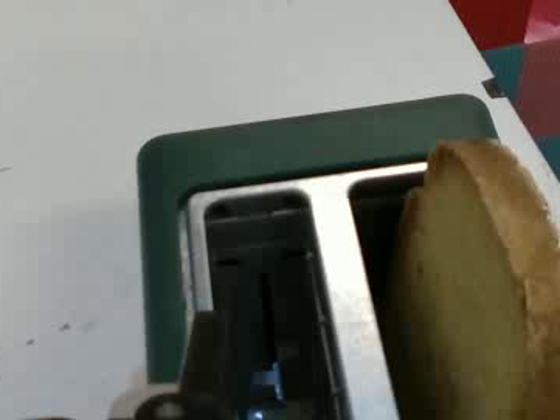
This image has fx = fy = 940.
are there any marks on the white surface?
yeah, there are a few small dark specks and marks on it.
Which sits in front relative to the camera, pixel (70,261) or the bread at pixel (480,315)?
It's the bread at pixel (480,315).
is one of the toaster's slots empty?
yes, the left one
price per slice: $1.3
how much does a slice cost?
a slice costs $1.3.
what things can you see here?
a toaster, some bread and a white surface, with some red and teal patches in the corner.
